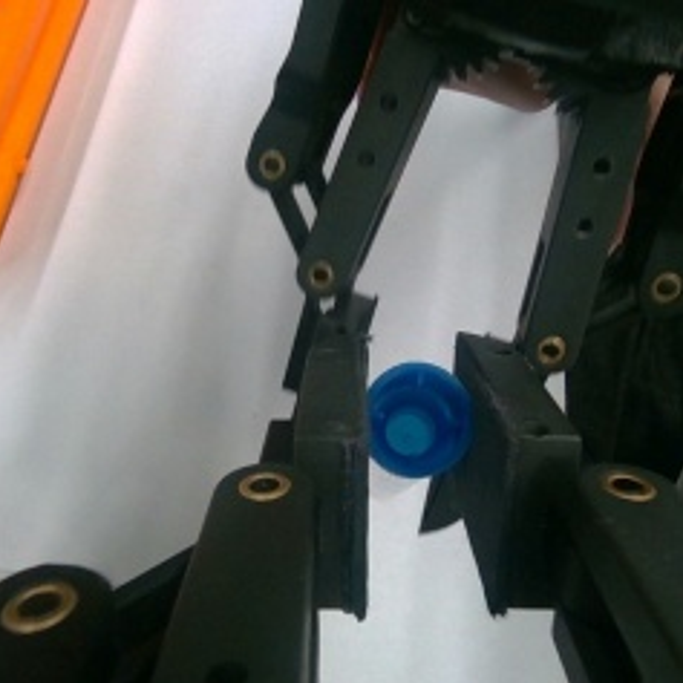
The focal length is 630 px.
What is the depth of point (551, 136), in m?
0.32
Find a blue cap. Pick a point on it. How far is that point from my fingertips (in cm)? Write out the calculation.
Where the fingertips would meet: pixel (405, 387), depth ≈ 11.4 cm
Blue cap: pixel (416, 396), depth ≈ 8.9 cm
Ahead = object depth - fingertip depth = 8.9 - 11.4 = -2.5 cm
Right of the fingertips ≈ 0.0 cm
Down from the fingertips ≈ 0.0 cm
Straight-line distance = √(ahead² + right² + down²) = √((-2.5)² + 0.0² + 0.0²) = 2.5 cm
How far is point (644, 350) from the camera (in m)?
0.40
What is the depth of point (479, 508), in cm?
8.6
